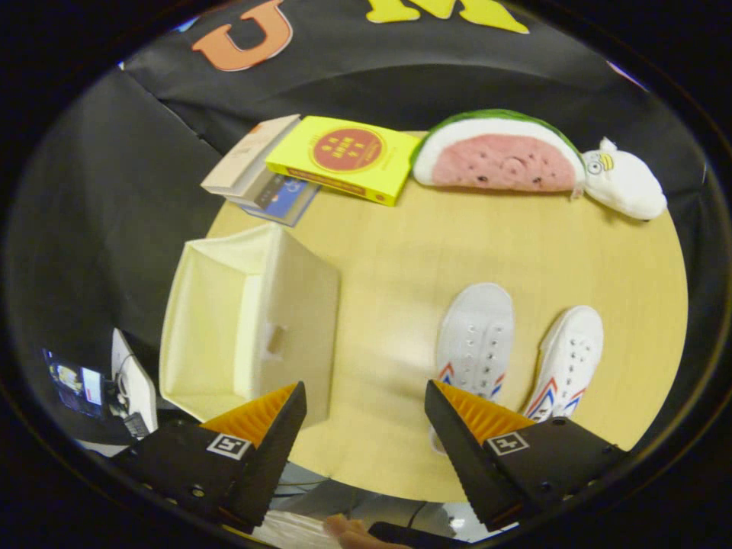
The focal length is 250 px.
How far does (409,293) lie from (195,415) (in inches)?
13.42

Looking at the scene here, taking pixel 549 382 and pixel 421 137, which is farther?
pixel 421 137

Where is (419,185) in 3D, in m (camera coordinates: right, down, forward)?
(0.096, -0.185, 0.411)

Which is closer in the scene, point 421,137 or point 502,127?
point 502,127

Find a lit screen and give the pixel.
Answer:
(76, 384)

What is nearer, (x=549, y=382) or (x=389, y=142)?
(x=549, y=382)

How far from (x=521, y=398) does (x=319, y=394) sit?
10.68 inches

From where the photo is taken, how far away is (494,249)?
0.327 meters

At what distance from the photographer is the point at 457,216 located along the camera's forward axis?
1.203 ft

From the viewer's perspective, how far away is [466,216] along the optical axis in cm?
36.2

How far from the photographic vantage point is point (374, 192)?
0.380 m

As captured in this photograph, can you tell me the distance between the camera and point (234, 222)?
0.536 meters

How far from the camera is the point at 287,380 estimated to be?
0.228 meters

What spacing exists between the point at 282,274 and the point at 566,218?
17.35 inches

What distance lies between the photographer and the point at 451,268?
0.337 metres

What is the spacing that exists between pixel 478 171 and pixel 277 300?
332 millimetres

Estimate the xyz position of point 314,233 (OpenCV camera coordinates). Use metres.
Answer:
(-0.093, -0.085, 0.432)

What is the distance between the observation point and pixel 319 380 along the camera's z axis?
0.949 ft
